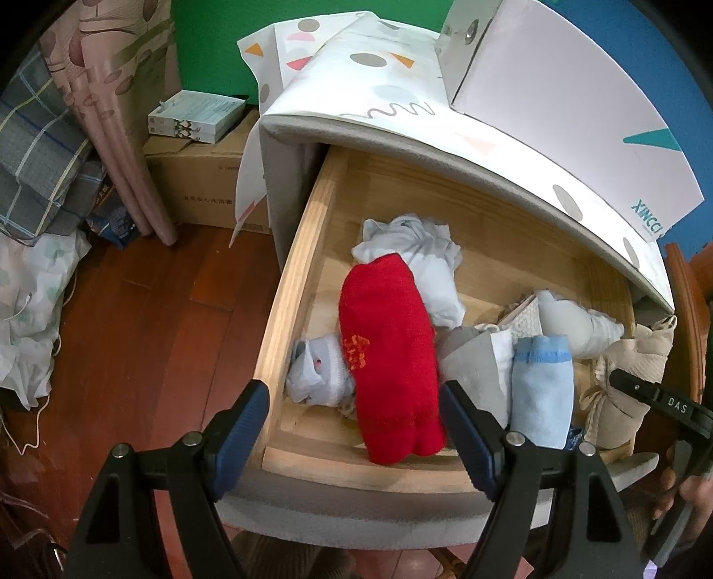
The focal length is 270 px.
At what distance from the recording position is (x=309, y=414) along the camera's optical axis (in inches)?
7.87

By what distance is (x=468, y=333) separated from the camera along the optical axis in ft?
0.546

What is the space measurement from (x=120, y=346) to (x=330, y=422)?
0.586m

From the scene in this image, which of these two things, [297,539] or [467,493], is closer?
[297,539]

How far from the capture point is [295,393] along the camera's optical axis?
0.160 m

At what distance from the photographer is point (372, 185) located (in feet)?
0.934

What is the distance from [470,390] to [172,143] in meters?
0.609

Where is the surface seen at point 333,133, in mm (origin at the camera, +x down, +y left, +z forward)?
(-94, 10, 127)

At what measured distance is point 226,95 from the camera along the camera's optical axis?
0.419 m

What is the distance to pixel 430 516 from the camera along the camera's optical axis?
0.095 meters

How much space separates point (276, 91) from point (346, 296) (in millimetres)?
318

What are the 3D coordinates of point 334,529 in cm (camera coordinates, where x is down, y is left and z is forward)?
(9.2, 0.7, 8.5)

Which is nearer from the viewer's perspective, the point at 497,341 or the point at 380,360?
the point at 380,360

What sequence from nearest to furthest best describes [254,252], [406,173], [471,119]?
[471,119] → [406,173] → [254,252]

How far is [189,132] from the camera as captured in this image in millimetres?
382

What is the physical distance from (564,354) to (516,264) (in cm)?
16.5

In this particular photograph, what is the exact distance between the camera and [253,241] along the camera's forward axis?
23.54 inches

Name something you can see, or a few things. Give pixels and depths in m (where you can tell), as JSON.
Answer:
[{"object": "wooden floor", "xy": [156, 334], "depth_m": 0.492}, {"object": "wooden drawer", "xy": [290, 285], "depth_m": 0.159}, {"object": "white box", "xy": [570, 106]}, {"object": "cardboard box", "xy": [195, 177], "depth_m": 0.428}, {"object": "light blue roll", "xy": [541, 392], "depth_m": 0.155}, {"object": "grey roll", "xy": [468, 361], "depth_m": 0.151}]
